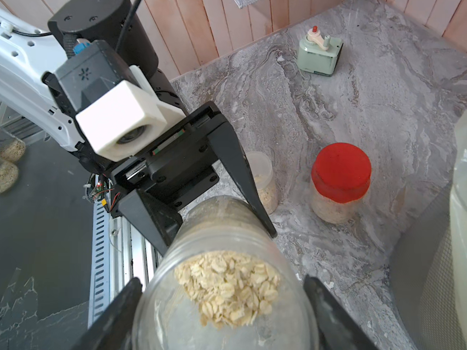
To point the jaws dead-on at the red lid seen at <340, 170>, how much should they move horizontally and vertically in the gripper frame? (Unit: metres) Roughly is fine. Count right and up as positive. [0.14, -0.06]
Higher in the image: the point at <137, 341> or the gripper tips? the gripper tips
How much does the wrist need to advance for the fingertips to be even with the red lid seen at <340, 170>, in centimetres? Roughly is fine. 20
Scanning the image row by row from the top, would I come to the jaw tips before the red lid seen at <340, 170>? no
